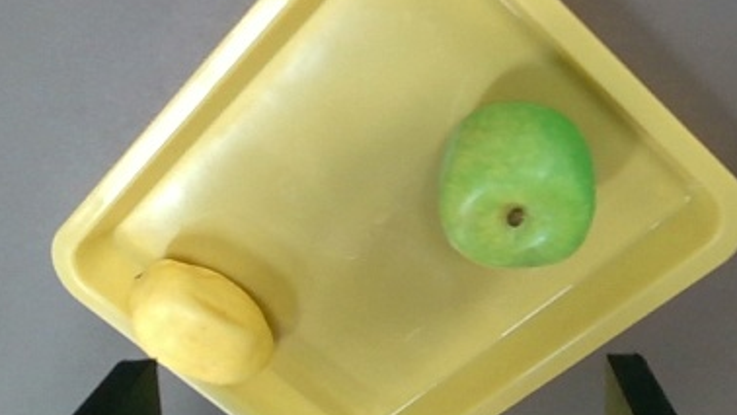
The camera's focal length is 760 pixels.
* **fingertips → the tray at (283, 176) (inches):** 11
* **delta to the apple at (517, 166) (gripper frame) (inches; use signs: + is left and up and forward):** -2, 0, 7
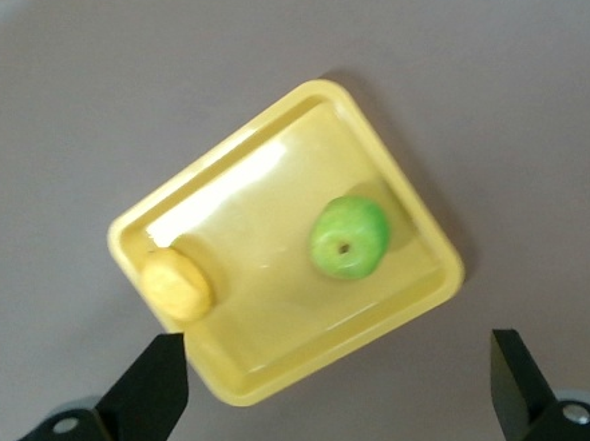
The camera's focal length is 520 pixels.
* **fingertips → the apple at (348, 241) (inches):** 13
